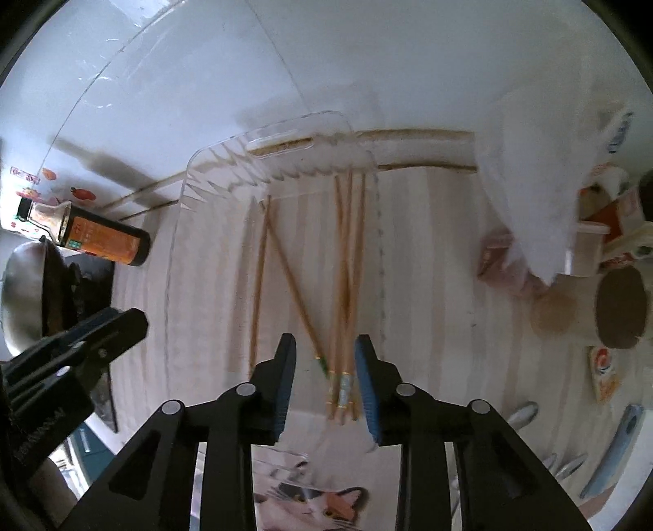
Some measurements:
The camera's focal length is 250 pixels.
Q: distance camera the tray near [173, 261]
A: 304 mm
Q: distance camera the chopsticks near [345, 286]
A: 233 mm
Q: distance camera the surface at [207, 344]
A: 268 mm
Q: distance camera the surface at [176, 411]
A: 62 mm
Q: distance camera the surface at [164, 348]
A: 289 mm
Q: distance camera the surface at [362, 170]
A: 244 mm
